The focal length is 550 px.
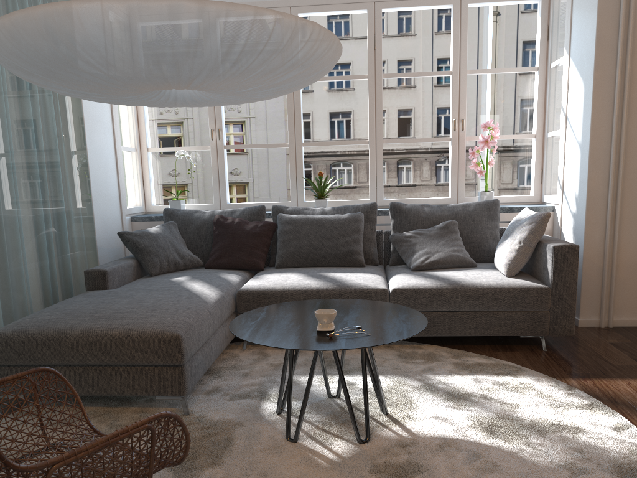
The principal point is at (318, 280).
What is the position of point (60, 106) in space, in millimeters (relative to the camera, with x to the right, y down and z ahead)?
(-1690, -1135, 3597)

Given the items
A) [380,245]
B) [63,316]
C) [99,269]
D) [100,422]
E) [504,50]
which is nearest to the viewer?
[100,422]

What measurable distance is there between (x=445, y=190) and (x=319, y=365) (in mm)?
54987

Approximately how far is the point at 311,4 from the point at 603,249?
9.73 ft

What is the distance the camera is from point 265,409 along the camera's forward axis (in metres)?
2.59

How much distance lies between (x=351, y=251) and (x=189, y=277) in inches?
45.3

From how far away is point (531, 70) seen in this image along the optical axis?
4.48 m

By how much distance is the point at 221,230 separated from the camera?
13.6 ft

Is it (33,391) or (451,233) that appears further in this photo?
(451,233)

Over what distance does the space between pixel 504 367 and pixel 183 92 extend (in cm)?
220

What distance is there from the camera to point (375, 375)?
7.92ft

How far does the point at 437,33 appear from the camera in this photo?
53.7m

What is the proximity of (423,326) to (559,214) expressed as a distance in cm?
252

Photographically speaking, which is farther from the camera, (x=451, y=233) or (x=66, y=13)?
(x=451, y=233)

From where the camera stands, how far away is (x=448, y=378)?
2914 mm

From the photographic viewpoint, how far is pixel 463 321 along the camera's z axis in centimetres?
334

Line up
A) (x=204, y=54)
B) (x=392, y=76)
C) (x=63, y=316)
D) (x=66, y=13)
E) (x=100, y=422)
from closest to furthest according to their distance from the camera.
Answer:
1. (x=66, y=13)
2. (x=204, y=54)
3. (x=100, y=422)
4. (x=63, y=316)
5. (x=392, y=76)

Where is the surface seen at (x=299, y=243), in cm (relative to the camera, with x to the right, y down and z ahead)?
(-14, -27, 402)

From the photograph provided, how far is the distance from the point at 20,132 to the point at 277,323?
2046 millimetres

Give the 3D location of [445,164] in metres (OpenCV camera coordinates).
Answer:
(12.83, -11.67, 55.48)

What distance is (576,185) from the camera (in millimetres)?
3867

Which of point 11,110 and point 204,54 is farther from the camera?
point 11,110

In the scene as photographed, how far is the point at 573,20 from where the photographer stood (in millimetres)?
3896
